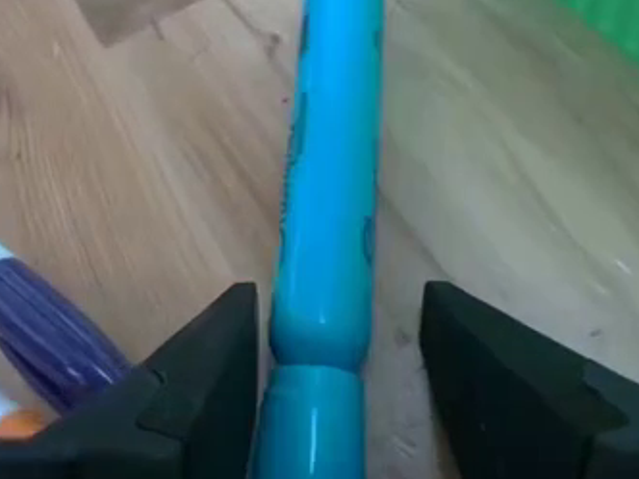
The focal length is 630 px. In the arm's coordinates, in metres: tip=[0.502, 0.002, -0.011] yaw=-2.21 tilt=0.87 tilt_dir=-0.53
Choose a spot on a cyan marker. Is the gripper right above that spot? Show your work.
Cyan marker: at (320, 176)
Going straight down, the gripper lands at: (340, 300)
Error right in the picture ≈ -0.003 m
Error up in the picture ≈ 0.017 m
Picture right, in the arm's axes = (cos(yaw), sin(yaw)) = (cos(-2.21), sin(-2.21)) = (-0.597, -0.803)
Picture up, in the arm's axes = (-sin(yaw), cos(yaw)) = (0.803, -0.597)
Move = error right × picture right + error up × picture up = -0.003 × (-0.597, -0.803) + 0.017 × (0.803, -0.597) = (0.015, -0.008) m
Target = tip + move = (0.502, 0.002) + (0.015, -0.008) = (0.517, -0.006) m
Distance to move = √(0.015² + (-0.008)²) = 0.017 m
Lined up (within 0.02 m)? 0.017 < 0.02, so yes
